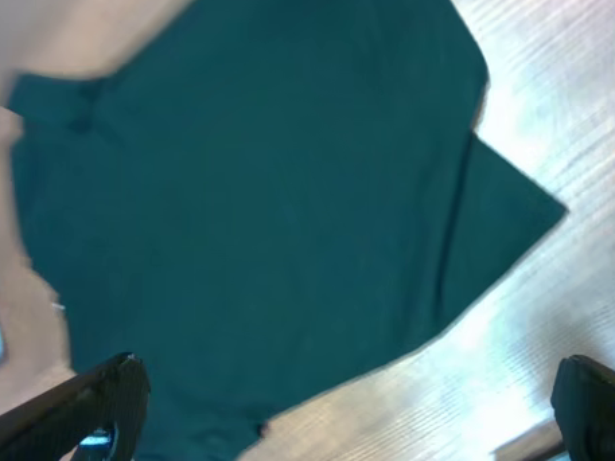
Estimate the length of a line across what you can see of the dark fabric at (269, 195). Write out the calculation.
True size ≈ 44.2 cm
Endpoints: (176, 21), (364, 373)
Size in pixels = √((364 - 176)² + (373 - 21)²) = 399 px
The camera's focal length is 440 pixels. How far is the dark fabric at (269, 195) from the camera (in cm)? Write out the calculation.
Depth = focal length × true size / size in pixels = 440 × 44.2 / 399 = 48.7 cm
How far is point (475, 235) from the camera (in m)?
0.39
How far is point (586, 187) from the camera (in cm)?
36.0
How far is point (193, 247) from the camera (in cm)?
50.1
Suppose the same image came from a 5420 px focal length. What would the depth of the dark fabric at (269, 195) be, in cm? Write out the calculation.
Depth = focal length × true size / size in pixels = 5420 × 44.2 / 399 = 600.4 cm
